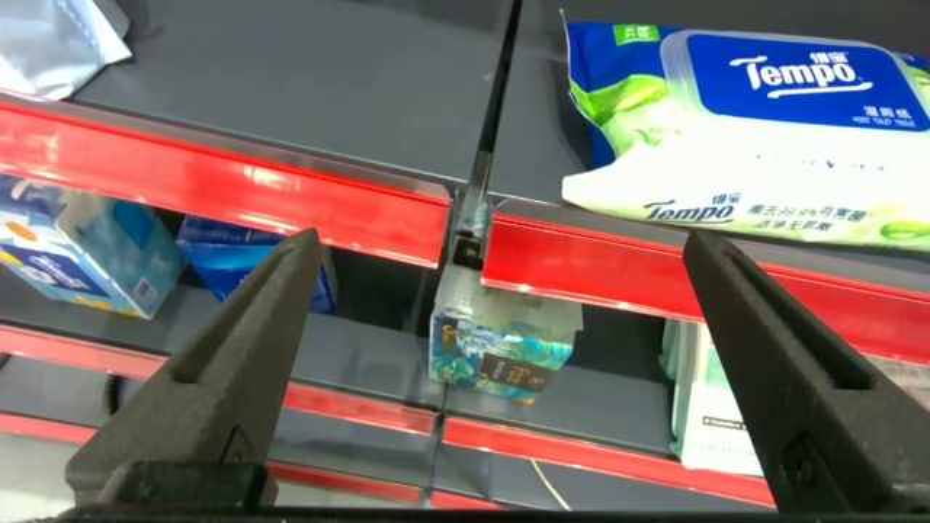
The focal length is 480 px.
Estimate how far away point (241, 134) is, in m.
0.247
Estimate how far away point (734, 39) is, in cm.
23.2
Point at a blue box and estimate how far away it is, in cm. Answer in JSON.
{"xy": [227, 247], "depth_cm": 52.7}
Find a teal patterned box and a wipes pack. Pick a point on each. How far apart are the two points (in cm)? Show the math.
Teal patterned box: at (502, 331), depth ≈ 44.1 cm
Wipes pack: at (763, 128), depth ≈ 20.3 cm
Difference across the image ≈ 15.4 cm
Depth difference = 44.1 − 20.3 = 23.8 cm
Total distance = √(difference across the image² + depth difference²) = √(15.4² + 23.8²) = 28.3 cm
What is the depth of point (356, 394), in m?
0.597
